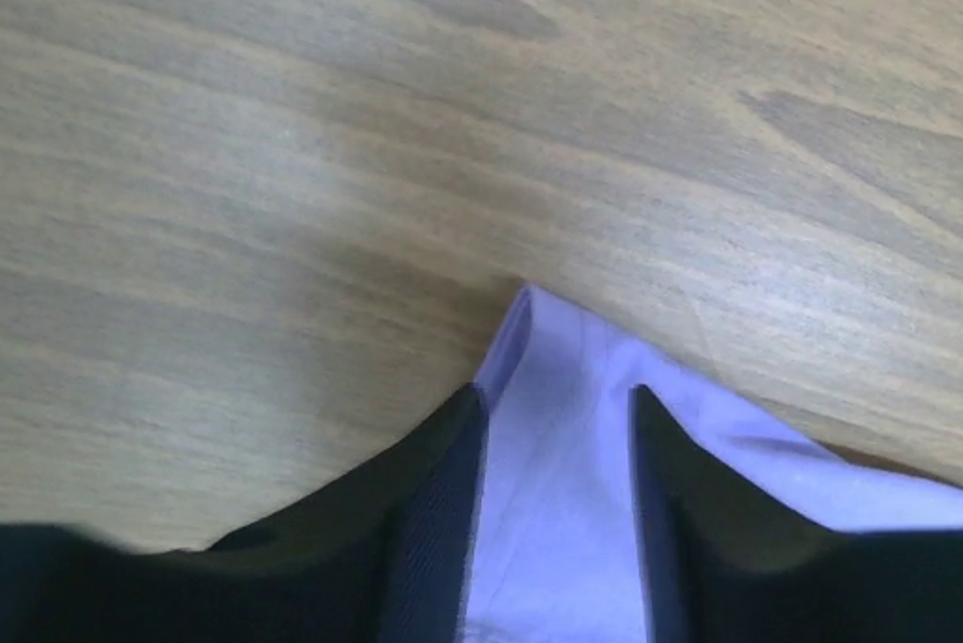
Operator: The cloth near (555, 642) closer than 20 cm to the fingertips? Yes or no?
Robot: Yes.
